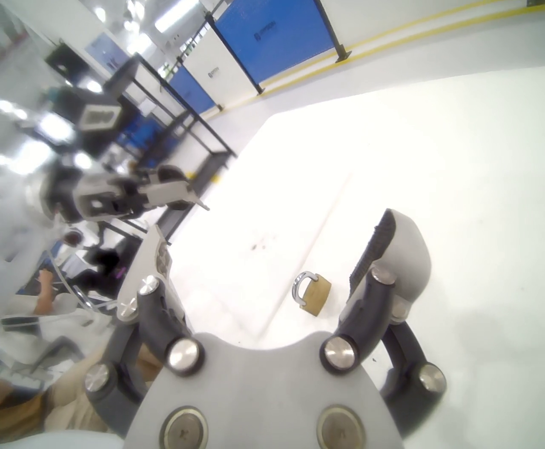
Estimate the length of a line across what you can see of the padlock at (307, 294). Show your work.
Real span ≈ 4.5 cm
Opposite edges: (300, 308), (319, 274)
Apparent span = √((319 − 300)² + (308 − 274)²) = 39 px
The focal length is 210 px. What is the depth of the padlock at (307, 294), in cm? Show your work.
Depth = focal length × real span / apparent span = 210 × 4.5 / 39 = 24.2 cm
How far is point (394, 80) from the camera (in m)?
1.360
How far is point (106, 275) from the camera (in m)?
1.641
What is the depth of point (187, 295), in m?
0.435
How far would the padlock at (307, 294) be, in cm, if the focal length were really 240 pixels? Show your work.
Depth = focal length × real span / apparent span = 240 × 4.5 / 39 = 27.7 cm
